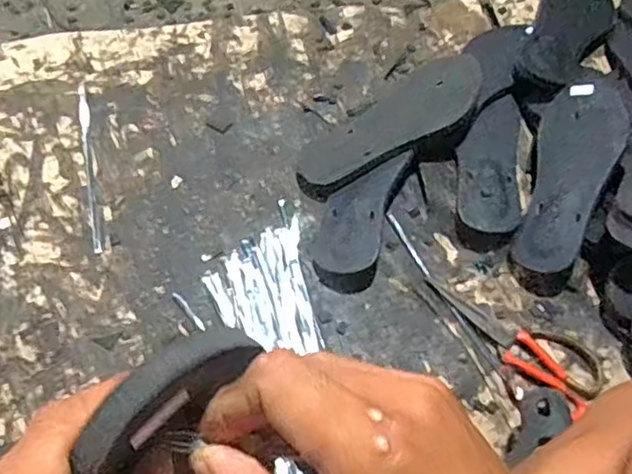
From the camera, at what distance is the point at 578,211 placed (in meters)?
0.68

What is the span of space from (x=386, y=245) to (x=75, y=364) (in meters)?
0.35

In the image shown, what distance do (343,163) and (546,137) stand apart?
238 mm

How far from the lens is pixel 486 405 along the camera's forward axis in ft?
2.12

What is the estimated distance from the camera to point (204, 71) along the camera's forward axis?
79.9 centimetres

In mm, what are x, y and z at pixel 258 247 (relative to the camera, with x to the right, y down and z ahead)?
(-62, 11, 692)

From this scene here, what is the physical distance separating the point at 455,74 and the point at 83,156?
45.7 cm

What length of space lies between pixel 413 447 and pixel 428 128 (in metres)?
0.59

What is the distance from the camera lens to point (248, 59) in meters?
0.81

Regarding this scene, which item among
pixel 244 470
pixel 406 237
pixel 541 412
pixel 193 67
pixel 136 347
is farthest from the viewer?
pixel 193 67

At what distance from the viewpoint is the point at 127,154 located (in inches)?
29.44

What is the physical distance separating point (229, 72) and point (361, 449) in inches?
26.64

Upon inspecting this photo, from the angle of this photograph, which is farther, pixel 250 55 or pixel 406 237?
pixel 250 55

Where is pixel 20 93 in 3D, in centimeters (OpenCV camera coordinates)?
(-36.0, -17.4, 77.5)

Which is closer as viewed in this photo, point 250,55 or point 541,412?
point 541,412

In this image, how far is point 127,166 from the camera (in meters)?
0.74

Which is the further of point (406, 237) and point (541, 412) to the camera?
point (406, 237)

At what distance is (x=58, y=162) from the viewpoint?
73.9 centimetres

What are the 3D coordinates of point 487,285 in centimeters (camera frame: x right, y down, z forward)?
(19.1, 5.4, 70.5)

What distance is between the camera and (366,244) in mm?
711

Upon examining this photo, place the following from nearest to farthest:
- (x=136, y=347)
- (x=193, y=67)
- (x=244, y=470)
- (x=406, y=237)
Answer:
(x=244, y=470) → (x=136, y=347) → (x=406, y=237) → (x=193, y=67)

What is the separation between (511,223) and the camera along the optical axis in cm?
70.5

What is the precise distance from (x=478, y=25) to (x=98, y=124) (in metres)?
0.50
